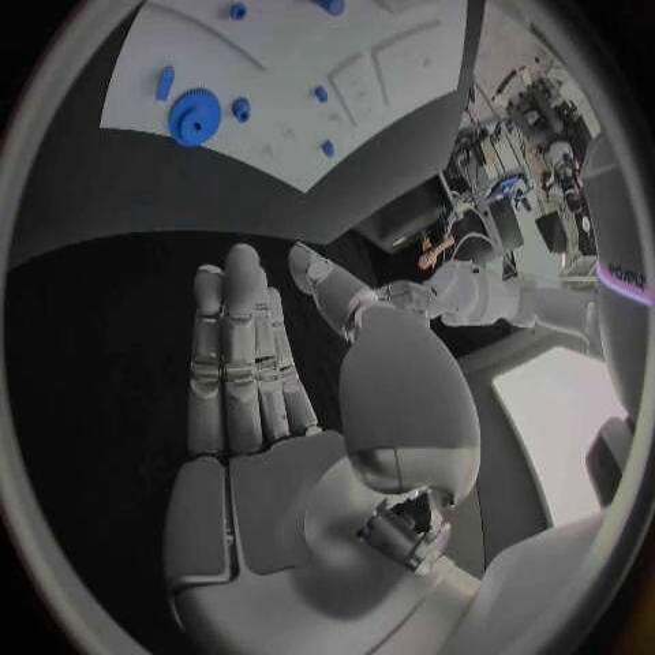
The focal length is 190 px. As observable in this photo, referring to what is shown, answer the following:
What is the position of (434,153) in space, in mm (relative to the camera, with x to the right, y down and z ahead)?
(341, -420, 403)

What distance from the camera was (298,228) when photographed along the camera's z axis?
563 millimetres

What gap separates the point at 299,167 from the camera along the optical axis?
0.302 metres

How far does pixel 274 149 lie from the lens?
0.236 meters

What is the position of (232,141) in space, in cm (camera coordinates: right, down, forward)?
(-12.2, -20.2, 18.4)

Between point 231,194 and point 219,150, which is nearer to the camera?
point 219,150

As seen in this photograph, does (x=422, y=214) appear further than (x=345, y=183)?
Yes

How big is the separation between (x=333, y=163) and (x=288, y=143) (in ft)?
0.422

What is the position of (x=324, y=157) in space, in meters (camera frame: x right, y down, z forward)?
(0.004, -0.264, 0.303)

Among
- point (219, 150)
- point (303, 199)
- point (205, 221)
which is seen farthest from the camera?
point (303, 199)

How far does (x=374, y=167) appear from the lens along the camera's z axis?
40.4 centimetres

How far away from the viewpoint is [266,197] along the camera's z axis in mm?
345

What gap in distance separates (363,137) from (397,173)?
0.856ft

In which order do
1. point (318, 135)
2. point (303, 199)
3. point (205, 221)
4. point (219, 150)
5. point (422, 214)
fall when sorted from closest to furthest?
point (219, 150) → point (318, 135) → point (205, 221) → point (303, 199) → point (422, 214)

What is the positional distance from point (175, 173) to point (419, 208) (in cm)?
154.7

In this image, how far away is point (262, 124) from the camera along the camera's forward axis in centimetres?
18.4

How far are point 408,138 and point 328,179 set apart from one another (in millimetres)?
214

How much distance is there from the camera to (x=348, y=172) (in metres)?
0.390

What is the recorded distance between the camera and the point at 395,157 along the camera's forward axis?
38.6 centimetres

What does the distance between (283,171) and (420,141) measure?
35.8cm

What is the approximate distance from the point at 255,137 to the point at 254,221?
0.219m

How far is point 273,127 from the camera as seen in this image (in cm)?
19.7

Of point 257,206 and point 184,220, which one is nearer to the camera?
point 184,220
